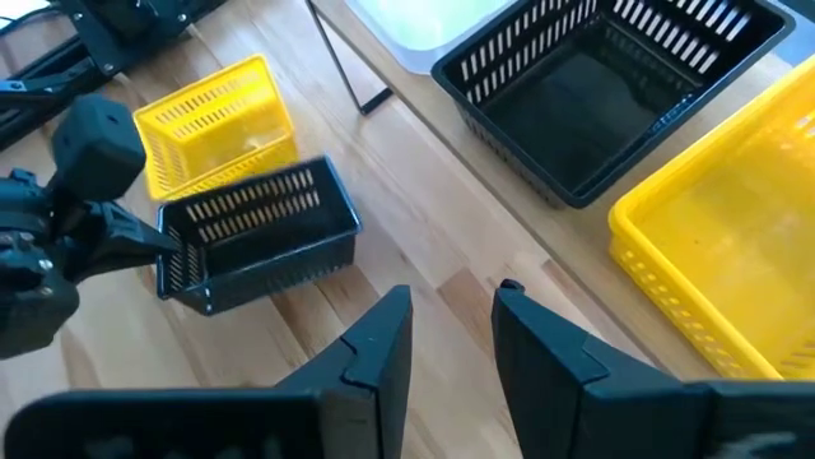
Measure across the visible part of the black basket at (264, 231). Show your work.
Actual span: about 9.8 cm
Edges: (236, 183), (270, 293)
Apparent span = sqrt((270 - 236)^2 + (293 - 183)^2) = 115 px
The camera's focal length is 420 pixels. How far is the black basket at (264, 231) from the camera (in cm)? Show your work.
Depth = focal length * actual span / apparent span = 420 * 9.8 / 115 = 35.8 cm
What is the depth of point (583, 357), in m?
0.068
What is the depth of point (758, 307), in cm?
21.4
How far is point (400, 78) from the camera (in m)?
0.294
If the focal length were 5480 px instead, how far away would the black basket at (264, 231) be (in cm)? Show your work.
Depth = focal length * actual span / apparent span = 5480 * 9.8 / 115 = 467.0 cm
